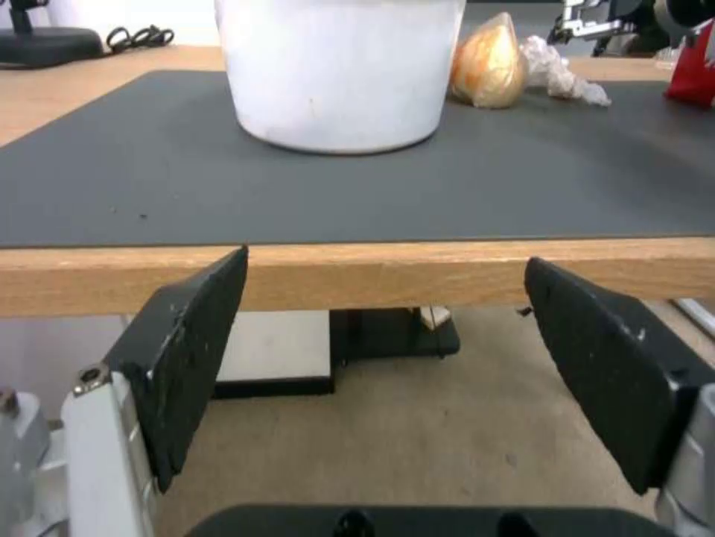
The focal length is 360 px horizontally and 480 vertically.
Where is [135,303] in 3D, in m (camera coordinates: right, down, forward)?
(-0.106, 0.013, 0.174)

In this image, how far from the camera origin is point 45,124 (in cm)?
30.1

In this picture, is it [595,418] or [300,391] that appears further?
[300,391]

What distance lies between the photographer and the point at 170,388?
0.083m

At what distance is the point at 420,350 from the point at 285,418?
0.487 meters

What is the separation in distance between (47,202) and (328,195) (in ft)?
0.523

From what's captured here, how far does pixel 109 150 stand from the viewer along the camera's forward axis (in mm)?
266

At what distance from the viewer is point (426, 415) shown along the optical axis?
3.588ft

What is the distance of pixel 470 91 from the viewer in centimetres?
39.1

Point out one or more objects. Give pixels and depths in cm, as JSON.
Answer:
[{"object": "bowl", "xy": [334, 75], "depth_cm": 23.7}]

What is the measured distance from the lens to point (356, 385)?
3.823 feet

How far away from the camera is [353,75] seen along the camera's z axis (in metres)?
0.238

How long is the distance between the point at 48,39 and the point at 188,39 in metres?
0.260

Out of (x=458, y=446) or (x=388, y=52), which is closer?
(x=388, y=52)

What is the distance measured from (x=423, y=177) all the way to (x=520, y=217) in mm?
67

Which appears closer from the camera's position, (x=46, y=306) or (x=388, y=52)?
(x=46, y=306)

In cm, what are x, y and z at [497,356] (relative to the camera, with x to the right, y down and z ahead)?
(50.5, 23.7, 127.5)

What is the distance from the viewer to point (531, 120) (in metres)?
0.364
